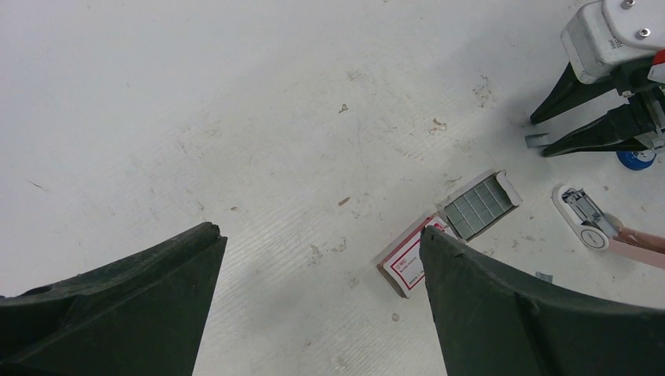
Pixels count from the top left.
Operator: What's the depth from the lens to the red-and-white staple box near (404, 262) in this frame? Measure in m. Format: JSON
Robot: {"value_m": 0.281}
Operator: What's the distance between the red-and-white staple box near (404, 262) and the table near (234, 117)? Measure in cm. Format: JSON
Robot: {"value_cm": 20.0}
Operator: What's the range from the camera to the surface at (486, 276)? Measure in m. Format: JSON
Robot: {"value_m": 0.087}
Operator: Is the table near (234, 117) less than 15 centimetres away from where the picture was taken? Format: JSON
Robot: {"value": false}
